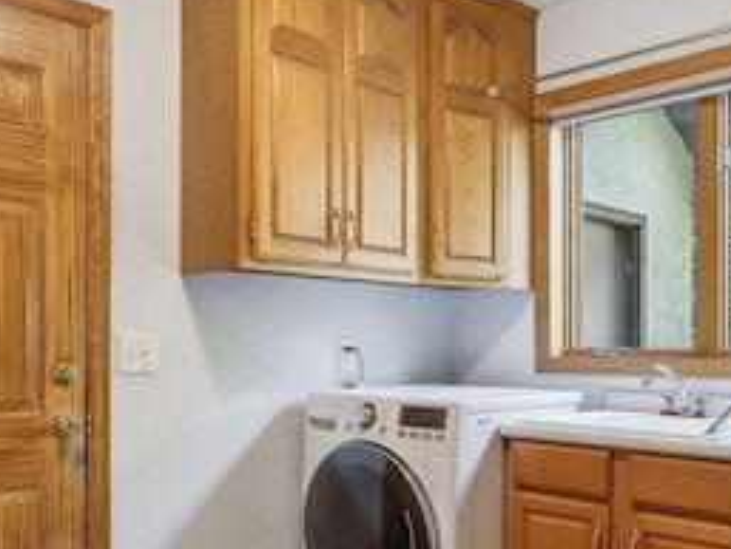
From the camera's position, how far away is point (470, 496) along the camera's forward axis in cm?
223

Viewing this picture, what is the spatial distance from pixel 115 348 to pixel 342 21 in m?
1.17

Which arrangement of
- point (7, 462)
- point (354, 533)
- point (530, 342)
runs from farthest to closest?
point (530, 342)
point (354, 533)
point (7, 462)

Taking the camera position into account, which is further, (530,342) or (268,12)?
(530,342)

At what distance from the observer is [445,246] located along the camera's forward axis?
2.74 meters

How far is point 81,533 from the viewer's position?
7.22 feet

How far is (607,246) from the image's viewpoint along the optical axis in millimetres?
3045

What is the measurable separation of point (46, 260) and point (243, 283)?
612mm

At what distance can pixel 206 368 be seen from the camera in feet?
8.22

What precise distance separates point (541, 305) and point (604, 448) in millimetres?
948

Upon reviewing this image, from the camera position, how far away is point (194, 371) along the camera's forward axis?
248cm

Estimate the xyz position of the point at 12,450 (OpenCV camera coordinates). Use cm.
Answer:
(-88, 45, 210)

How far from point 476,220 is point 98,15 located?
51.4 inches

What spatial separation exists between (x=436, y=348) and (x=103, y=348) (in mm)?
1380

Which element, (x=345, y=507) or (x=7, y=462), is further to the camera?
(x=345, y=507)

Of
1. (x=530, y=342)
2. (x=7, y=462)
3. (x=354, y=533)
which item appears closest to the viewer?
(x=7, y=462)

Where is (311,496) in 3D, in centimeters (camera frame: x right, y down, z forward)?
(-17, 72, 261)

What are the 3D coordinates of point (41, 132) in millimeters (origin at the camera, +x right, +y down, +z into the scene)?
(-825, -354, 2203)

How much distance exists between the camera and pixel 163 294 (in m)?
2.42

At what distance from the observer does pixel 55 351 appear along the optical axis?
2190 millimetres

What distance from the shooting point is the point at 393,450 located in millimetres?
2349

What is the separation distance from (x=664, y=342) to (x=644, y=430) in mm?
767
